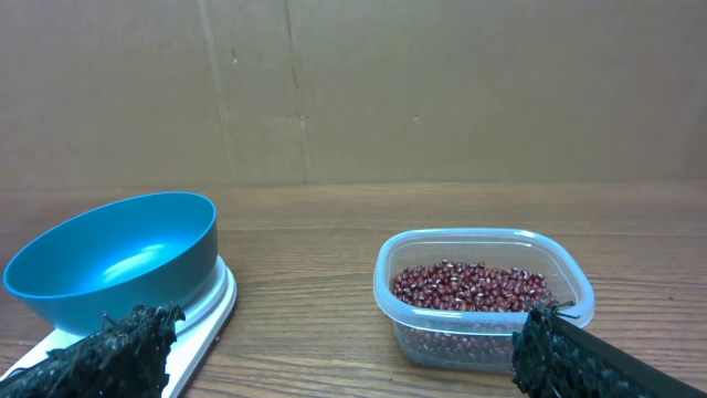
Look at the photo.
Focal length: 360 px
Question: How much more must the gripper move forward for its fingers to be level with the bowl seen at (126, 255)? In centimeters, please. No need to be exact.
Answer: 25

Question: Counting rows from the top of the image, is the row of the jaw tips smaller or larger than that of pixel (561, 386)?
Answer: smaller

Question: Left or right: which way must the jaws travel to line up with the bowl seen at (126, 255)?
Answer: left

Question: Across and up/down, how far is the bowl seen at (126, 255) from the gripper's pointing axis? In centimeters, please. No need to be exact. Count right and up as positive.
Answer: -24, -15

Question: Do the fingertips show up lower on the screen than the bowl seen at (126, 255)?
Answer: yes

